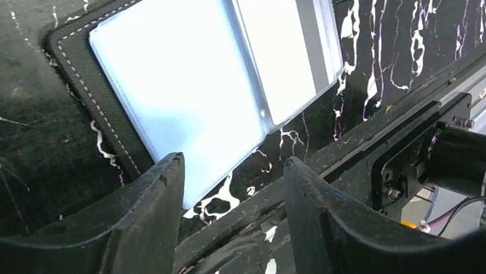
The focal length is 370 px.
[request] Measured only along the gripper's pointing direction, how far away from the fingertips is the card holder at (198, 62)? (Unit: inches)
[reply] 1.8 in.
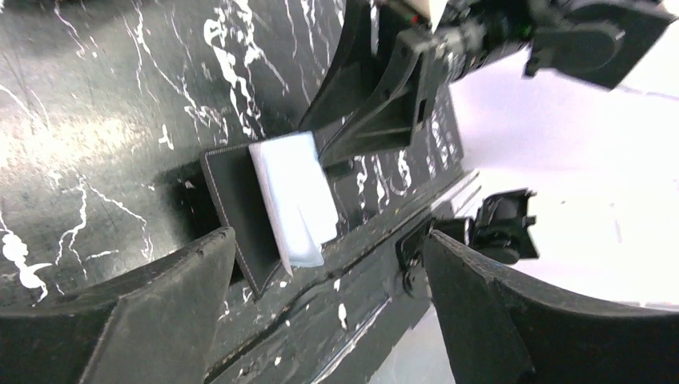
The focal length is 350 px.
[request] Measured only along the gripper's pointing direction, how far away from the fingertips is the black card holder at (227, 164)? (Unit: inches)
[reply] 3.0 in.
